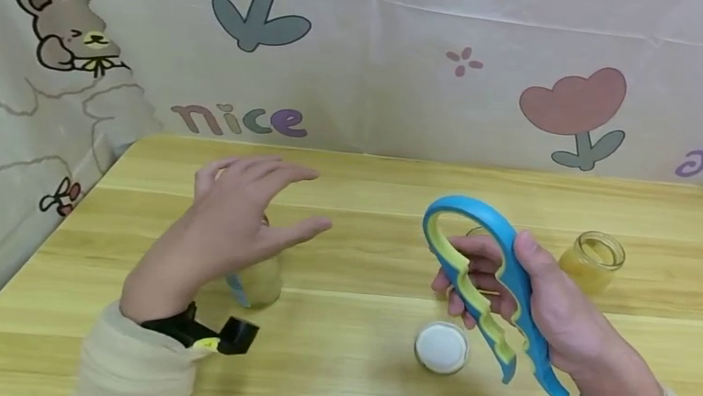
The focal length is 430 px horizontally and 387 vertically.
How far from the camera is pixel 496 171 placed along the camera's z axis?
689 millimetres

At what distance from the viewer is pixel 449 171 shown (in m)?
0.690

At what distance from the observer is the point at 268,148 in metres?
0.729

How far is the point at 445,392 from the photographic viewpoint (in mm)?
461

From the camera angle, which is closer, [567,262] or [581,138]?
[567,262]

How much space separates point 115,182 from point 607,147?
745 millimetres

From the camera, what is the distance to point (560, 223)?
2.000 ft

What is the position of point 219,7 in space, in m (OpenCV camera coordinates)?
(-0.158, -0.254, 0.514)

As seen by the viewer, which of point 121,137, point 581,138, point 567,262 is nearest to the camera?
point 567,262

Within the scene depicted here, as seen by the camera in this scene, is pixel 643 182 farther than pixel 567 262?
Yes

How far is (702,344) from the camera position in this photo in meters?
0.464

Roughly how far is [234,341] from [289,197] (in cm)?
28.2

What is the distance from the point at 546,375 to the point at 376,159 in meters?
0.458

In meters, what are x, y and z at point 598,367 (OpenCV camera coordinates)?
(0.167, 0.128, 0.283)

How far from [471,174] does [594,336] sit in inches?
17.20

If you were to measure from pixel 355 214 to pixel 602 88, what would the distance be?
1.306 ft

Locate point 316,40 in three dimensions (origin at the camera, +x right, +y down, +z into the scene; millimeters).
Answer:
(-46, -223, 532)

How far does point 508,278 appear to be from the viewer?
0.953ft

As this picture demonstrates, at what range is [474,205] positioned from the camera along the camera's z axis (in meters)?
0.283

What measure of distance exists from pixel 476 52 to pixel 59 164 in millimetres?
547

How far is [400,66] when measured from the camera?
0.548 meters

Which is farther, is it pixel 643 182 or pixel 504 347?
pixel 643 182

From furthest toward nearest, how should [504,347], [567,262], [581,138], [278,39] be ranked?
[581,138] → [278,39] → [567,262] → [504,347]
